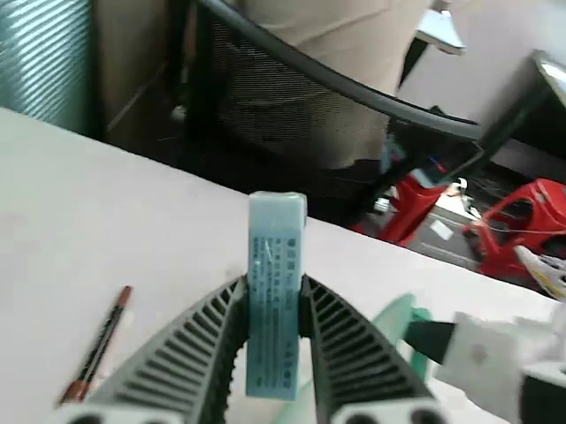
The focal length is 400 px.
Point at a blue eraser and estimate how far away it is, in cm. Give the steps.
Position in the image: (276, 336)
Edges: (273, 398), (278, 192)
Apparent size = sqrt((278 - 273)**2 + (398 - 192)**2) = 206 px
True size ~ 6.6 cm
Depth = focal length * true size / apparent size = 400 * 6.6 / 206 = 12.8 cm
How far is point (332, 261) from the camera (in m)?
0.531
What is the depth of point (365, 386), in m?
0.086
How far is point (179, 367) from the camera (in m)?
0.090
